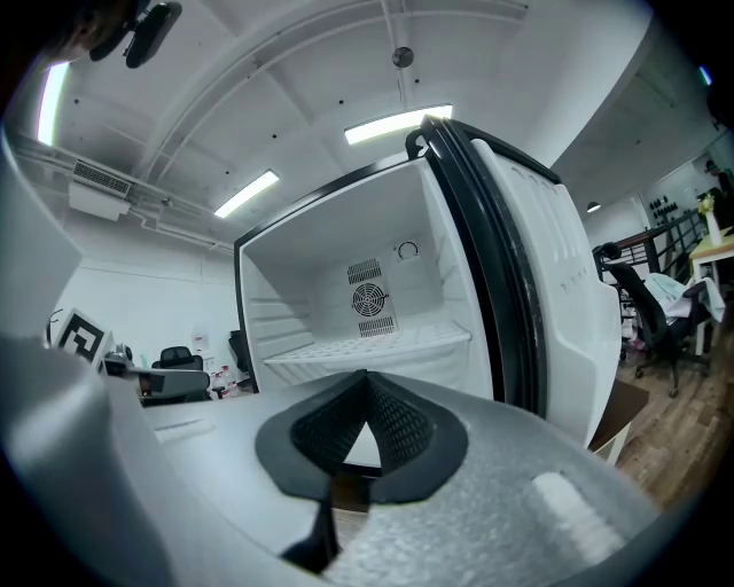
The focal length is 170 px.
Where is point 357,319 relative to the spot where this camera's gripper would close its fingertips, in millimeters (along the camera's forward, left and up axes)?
(319, 18, -25)

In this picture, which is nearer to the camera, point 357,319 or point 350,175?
point 350,175

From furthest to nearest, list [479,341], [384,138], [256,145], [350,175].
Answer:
[384,138]
[256,145]
[350,175]
[479,341]

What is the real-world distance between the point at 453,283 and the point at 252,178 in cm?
339.9

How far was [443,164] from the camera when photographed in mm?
150

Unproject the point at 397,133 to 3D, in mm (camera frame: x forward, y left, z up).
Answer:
(2128, -463, 2391)

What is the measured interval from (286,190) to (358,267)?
328.5 cm

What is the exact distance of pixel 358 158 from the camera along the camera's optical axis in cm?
251.7

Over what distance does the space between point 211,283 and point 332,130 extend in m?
3.61

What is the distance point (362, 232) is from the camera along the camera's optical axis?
0.34m

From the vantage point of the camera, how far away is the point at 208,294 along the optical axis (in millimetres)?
2775

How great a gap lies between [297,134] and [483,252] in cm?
290.8

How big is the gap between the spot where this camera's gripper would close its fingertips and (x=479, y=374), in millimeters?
152

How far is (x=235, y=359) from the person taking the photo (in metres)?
2.95

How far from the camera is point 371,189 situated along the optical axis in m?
0.23

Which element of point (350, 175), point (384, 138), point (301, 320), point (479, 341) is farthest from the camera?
point (384, 138)

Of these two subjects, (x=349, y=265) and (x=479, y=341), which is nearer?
(x=479, y=341)

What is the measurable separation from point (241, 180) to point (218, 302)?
2.42m

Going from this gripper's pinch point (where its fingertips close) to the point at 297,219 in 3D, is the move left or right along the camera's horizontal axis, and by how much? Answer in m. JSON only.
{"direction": "left", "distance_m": 0.106}

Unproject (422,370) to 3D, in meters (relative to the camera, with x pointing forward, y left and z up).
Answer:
(0.358, -0.124, -0.187)

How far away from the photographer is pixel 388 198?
25.0 cm

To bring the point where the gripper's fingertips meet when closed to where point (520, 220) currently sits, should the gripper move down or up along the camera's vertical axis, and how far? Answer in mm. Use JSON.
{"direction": "up", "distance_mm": 113}

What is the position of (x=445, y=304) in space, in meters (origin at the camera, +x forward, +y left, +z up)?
(0.345, -0.165, -0.034)

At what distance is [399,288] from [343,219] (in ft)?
0.65

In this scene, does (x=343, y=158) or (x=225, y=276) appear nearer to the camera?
(x=343, y=158)

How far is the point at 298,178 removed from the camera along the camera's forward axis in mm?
2604

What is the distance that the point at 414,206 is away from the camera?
27.1cm
